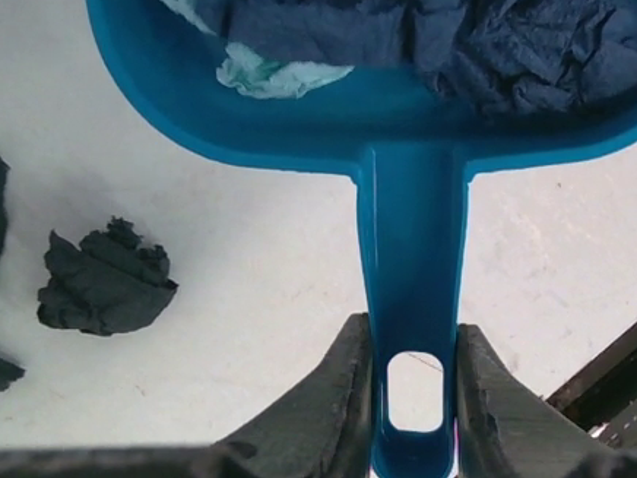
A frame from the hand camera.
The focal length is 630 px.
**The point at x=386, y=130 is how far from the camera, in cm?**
about 12.7cm

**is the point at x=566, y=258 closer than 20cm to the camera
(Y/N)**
N

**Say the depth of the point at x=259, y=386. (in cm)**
about 26.4cm

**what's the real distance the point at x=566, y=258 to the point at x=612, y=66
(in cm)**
about 16.3cm

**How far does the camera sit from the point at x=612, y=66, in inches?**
about 4.3in

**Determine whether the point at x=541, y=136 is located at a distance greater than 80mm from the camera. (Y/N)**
Y

